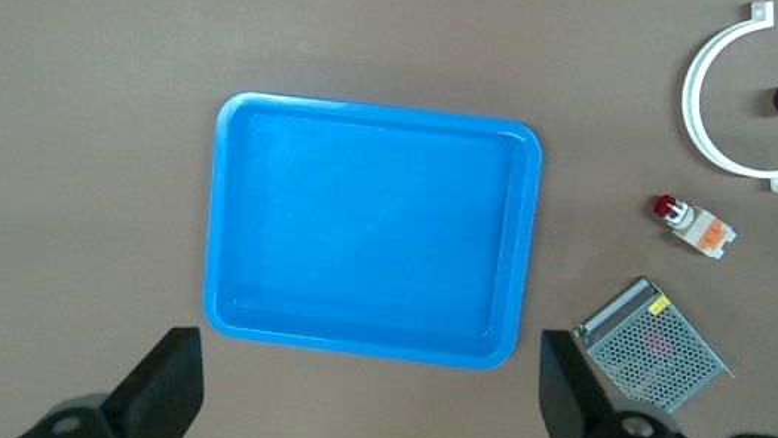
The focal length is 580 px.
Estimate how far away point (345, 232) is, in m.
0.624
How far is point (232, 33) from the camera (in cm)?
60.7
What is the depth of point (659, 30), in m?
0.596
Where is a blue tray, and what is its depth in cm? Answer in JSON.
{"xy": [370, 226], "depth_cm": 62.3}
